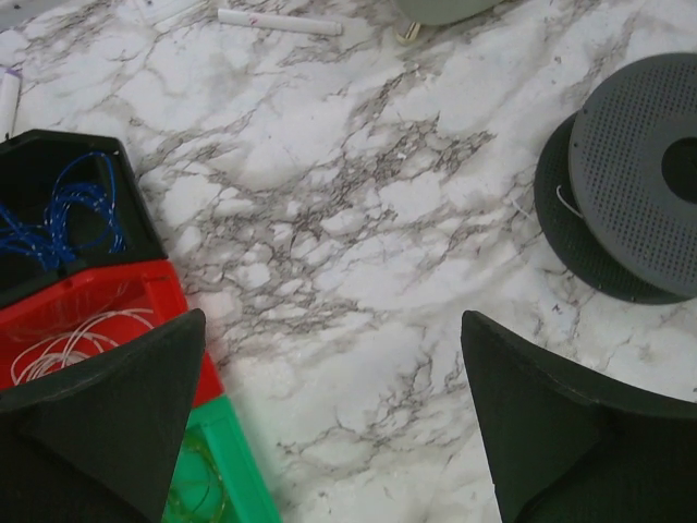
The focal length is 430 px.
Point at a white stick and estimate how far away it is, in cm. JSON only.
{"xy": [259, 21], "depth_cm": 41.8}
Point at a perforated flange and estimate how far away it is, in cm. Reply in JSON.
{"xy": [577, 247], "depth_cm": 38.2}
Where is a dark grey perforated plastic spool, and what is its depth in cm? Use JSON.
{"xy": [643, 109], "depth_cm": 33.4}
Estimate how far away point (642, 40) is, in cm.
41.9
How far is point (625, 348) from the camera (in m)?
0.370
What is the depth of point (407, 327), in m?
0.374
